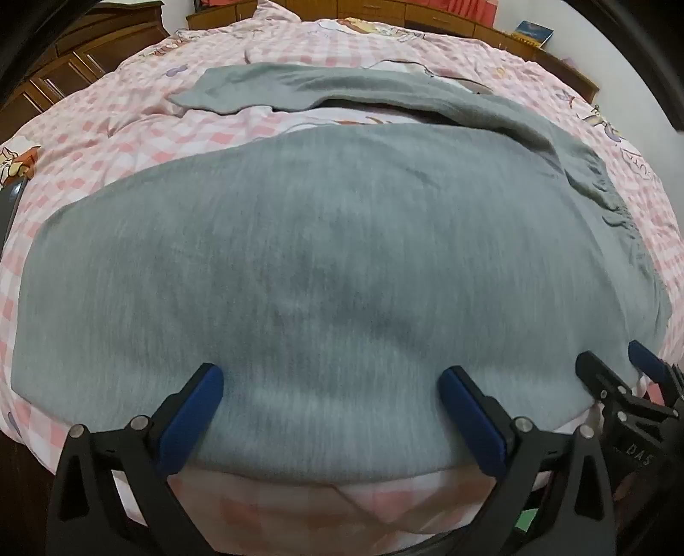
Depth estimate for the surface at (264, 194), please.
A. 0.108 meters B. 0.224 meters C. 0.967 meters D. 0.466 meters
A.

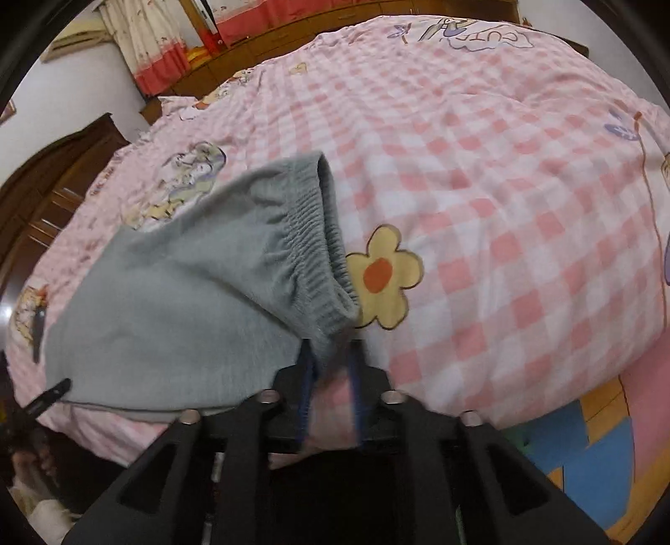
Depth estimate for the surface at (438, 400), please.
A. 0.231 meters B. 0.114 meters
B.

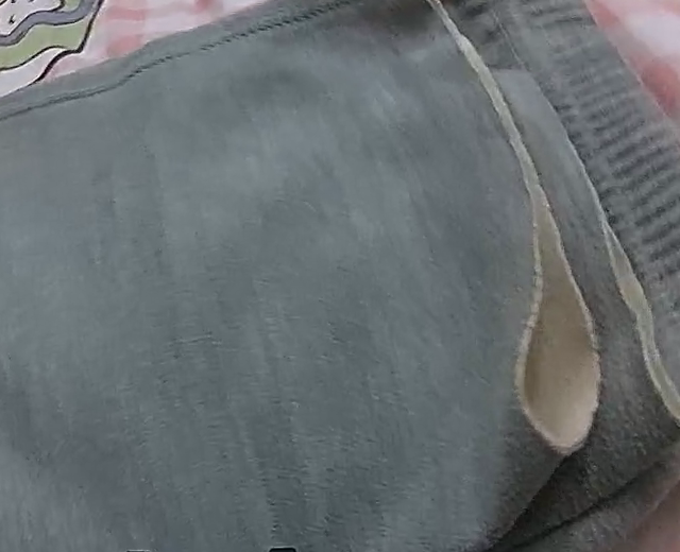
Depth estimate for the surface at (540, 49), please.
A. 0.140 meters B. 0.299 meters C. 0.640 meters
A.

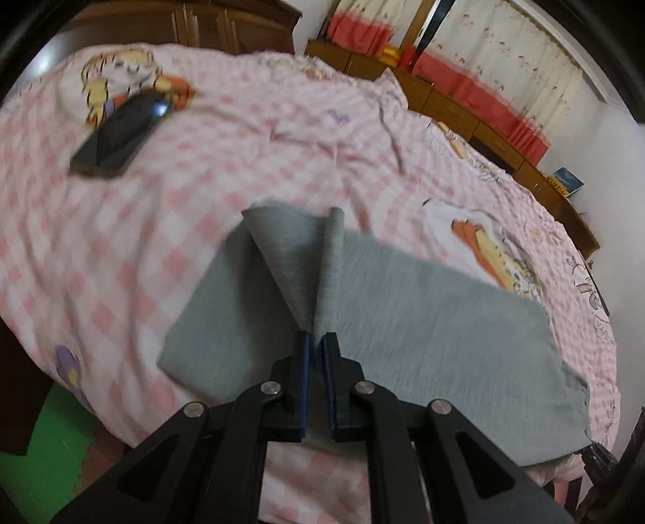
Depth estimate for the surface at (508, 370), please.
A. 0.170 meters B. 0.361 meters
A.

